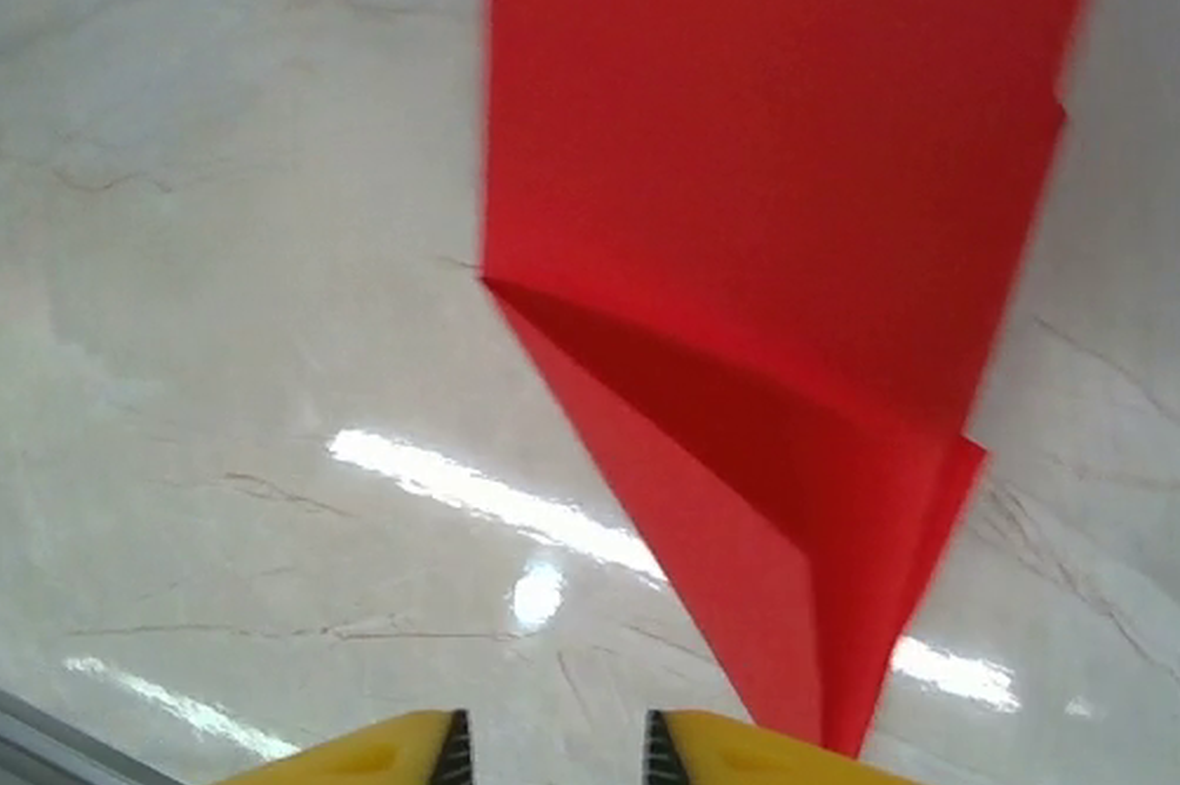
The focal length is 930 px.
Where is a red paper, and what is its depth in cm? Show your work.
Position in the image: (776, 116)
Edge pixels: (491, 288), (1004, 296)
Size in pixels = √((1004 − 491)² + (296 − 288)²) = 513 px
Real size ≈ 9.2 cm
Depth = focal length × real size ÷ size in pixels = 930 × 9.2 ÷ 513 = 16.7 cm
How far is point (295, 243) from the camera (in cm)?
19.7
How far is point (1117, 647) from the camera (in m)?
0.16
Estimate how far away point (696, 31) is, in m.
0.16
